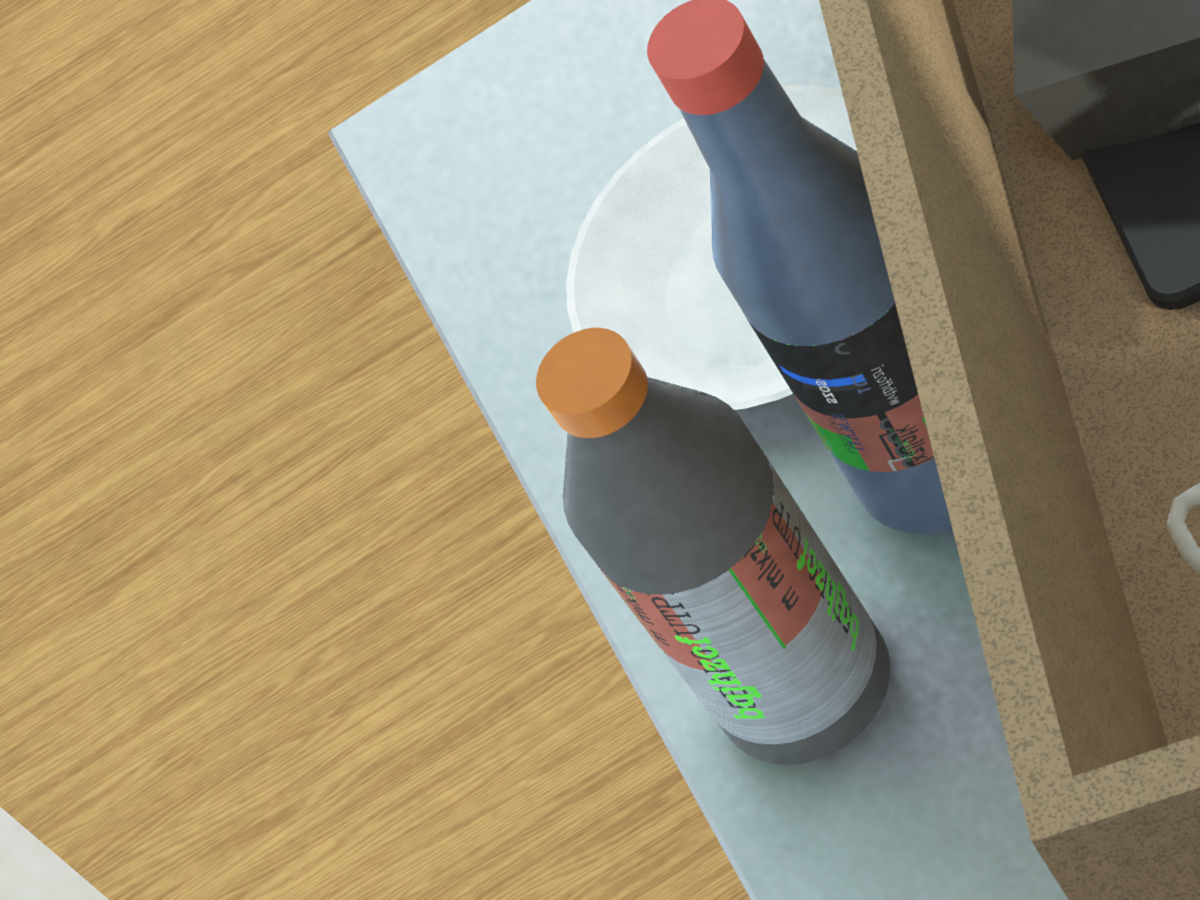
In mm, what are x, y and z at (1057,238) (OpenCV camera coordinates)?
(160, -74, 1143)

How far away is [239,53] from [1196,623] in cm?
187.9

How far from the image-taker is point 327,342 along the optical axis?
2582 mm

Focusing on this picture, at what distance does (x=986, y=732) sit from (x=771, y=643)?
0.280ft

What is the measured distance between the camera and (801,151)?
972mm

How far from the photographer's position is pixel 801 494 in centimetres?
113.1

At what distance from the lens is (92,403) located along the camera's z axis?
2.647 metres

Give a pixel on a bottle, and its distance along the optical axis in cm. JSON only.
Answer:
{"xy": [712, 554], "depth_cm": 97.4}

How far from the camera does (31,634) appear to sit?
2537 mm

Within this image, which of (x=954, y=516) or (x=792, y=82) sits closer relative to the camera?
(x=954, y=516)

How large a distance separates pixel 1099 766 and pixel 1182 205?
338 millimetres

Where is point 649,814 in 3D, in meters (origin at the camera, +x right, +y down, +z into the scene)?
(0.034, 0.249, 2.226)

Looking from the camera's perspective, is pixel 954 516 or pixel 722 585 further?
pixel 722 585

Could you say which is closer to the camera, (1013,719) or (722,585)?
(1013,719)

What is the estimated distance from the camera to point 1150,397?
109.2 centimetres

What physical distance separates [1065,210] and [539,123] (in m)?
0.231

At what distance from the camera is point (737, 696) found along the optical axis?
103.7cm

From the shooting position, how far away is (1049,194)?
1155mm
